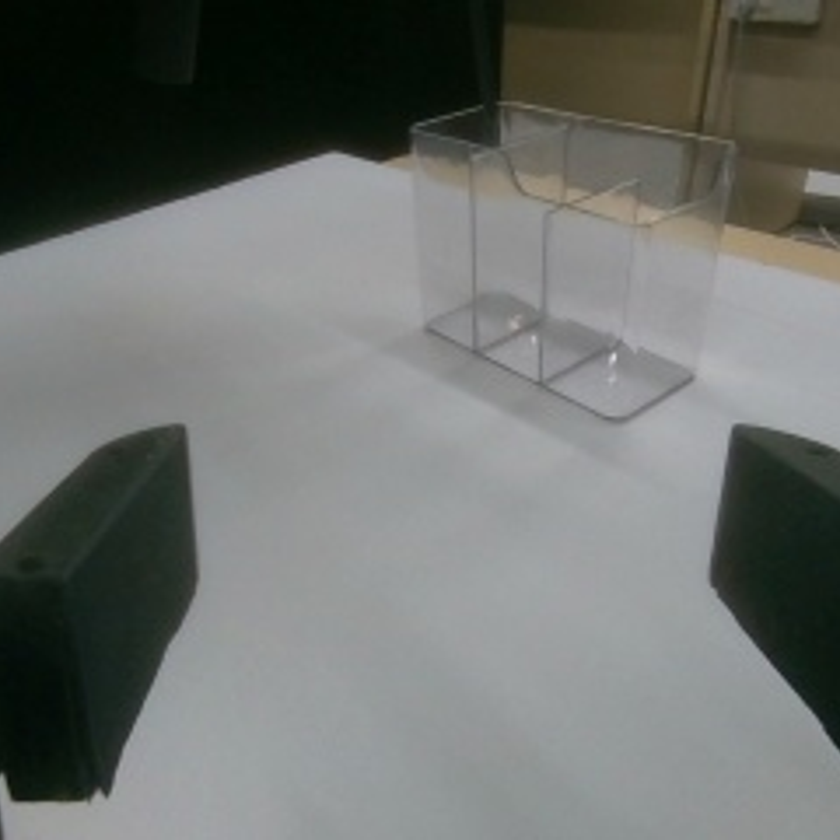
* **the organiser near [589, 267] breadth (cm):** 13.3
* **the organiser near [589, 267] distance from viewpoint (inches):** 11.3
